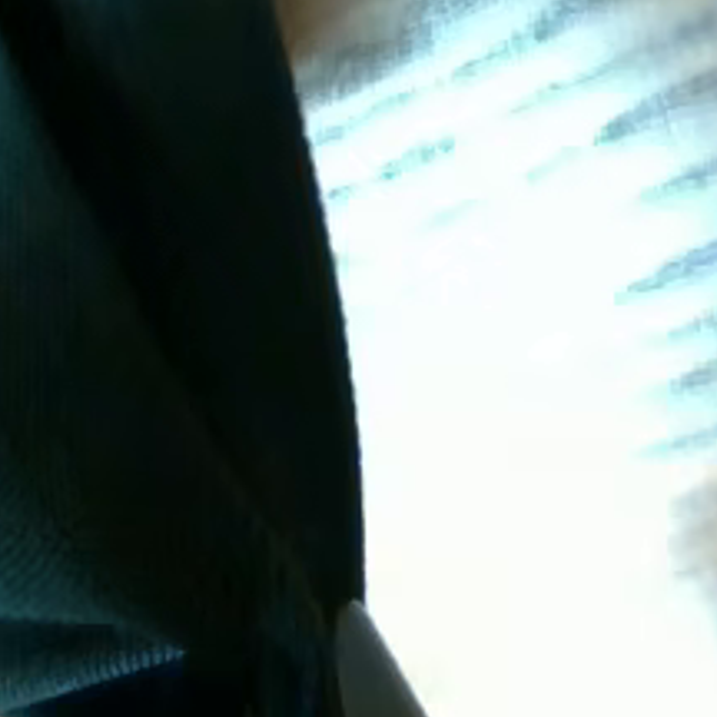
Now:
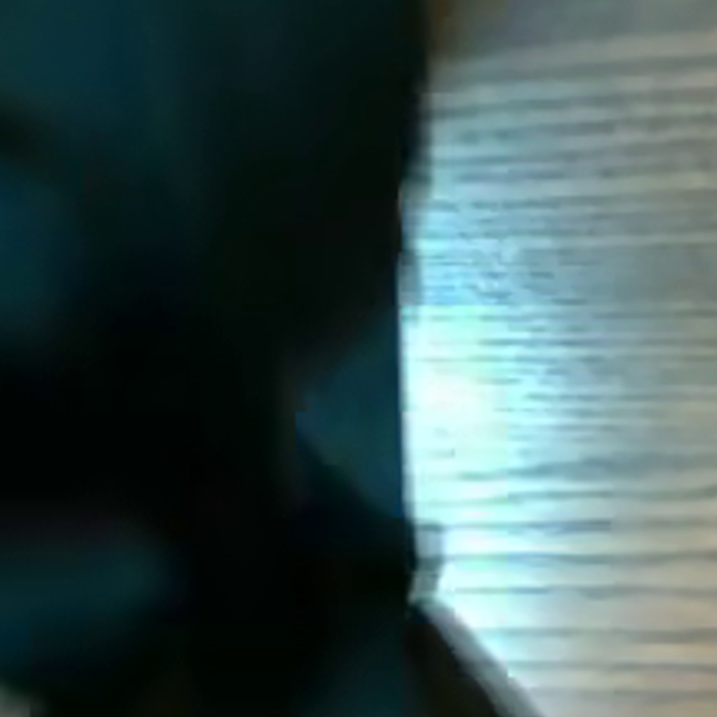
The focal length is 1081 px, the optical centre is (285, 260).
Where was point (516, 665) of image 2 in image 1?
[445, 417]
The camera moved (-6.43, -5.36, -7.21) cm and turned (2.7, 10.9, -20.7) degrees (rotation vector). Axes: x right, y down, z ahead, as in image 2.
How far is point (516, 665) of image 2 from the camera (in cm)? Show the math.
Same point in image 1: (445, 417)
Lens distortion: small
Without the rotation = (445, 417) rotated by (-2.7, -10.9, 20.7) degrees = (168, 477)
Shift in x = 168 - 516 = -348 px
Pixels from centre = 168 - 285 = -117 px
Depth = (focal length · move right - pixels from centre · move ahead) / shift = (1081 · (-6.43) - (-117) · (-7.21)) / (-348) = (-6950.83 - 843.57) / (-348) = -7794.4 / (-348) = 22.4 cm
